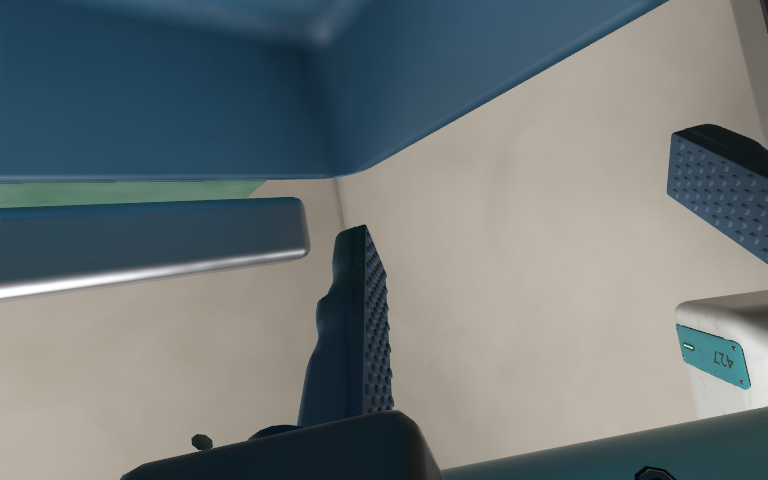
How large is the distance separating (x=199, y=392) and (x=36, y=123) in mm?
1668

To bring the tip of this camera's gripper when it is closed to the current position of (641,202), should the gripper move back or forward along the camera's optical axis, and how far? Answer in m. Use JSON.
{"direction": "forward", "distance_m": 0.737}

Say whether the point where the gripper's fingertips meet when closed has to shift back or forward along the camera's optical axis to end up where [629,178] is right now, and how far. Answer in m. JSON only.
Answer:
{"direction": "forward", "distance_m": 0.752}

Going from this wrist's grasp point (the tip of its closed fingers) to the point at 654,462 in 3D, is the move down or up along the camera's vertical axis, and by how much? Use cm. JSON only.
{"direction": "down", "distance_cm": 2.2}

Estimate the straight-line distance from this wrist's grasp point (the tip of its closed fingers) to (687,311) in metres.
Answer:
0.506

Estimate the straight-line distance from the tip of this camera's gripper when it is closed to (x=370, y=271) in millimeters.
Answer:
24

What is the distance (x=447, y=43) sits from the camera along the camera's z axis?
0.068 metres

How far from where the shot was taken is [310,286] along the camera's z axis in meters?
1.802

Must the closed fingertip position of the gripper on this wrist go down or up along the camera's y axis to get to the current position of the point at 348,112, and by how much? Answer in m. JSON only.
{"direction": "up", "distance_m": 0.034}

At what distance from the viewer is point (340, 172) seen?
96 millimetres

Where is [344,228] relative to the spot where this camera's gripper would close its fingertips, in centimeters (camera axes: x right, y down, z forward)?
(-19.6, -6.0, 181.5)

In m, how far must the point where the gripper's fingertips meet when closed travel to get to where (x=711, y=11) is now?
0.981

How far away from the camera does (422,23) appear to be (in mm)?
72

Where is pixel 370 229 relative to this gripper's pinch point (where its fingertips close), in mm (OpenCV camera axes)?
(-59, -50, 1633)

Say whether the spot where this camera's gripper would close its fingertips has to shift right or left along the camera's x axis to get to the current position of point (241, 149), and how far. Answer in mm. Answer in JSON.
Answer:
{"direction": "left", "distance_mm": 29}

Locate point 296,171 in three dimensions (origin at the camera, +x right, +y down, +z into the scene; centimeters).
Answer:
(-2.1, -1.6, 9.1)

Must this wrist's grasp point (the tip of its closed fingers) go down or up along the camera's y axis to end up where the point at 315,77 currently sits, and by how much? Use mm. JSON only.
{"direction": "up", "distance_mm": 43}

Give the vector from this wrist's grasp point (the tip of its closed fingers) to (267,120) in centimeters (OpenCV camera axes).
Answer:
(-2.5, -3.0, -4.8)

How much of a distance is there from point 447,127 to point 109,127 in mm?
1333

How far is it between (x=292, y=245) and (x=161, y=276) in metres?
0.026
